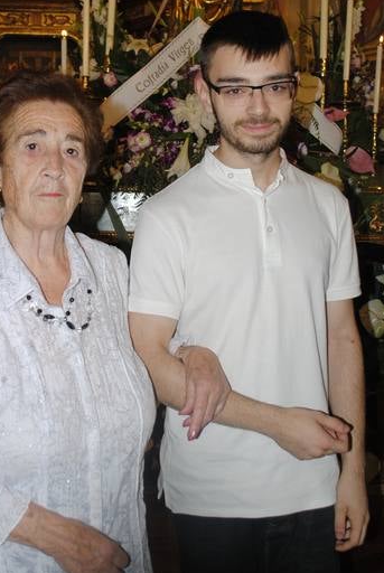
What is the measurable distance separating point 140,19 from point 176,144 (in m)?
6.08

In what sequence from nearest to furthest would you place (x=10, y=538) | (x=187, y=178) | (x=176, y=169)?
1. (x=10, y=538)
2. (x=187, y=178)
3. (x=176, y=169)

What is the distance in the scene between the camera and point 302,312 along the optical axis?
5.09 feet

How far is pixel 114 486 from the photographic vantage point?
1444mm

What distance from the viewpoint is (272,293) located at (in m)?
1.53

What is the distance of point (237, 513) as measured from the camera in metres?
1.54

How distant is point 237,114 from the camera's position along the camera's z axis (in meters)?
1.52

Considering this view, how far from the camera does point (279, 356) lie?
1.54 meters

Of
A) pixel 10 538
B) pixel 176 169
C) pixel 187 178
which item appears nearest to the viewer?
pixel 10 538

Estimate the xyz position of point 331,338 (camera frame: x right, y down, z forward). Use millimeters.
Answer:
(289, 105, 1683)

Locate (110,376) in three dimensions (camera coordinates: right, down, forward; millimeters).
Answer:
(-148, 161, 1451)

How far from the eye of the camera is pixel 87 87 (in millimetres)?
2993

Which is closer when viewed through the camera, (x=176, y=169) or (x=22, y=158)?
(x=22, y=158)

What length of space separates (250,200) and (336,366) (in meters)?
0.40

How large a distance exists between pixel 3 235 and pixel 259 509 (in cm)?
70

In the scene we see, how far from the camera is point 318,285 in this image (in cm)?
159

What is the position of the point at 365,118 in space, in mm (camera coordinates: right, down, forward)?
(797, -774, 3640)

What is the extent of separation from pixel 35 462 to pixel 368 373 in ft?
8.89

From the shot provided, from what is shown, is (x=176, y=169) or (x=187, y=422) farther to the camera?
(x=176, y=169)

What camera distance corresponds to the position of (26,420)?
1.33 meters

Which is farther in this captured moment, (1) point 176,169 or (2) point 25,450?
(1) point 176,169

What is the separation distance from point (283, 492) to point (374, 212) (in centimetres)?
199

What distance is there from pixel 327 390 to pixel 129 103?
152 cm
